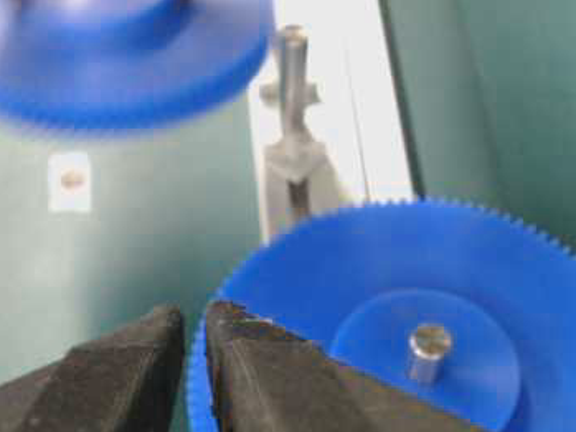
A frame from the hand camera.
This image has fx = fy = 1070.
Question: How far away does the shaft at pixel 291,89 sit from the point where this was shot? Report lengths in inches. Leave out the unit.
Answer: 16.5

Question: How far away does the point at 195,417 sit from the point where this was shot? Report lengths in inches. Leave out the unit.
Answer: 13.6

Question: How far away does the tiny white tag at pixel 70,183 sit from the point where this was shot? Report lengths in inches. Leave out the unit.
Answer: 18.4

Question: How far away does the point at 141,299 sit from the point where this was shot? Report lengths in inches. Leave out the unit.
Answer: 17.0

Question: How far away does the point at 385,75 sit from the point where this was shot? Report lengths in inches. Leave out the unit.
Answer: 18.7

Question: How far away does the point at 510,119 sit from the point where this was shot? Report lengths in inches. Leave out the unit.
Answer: 19.2

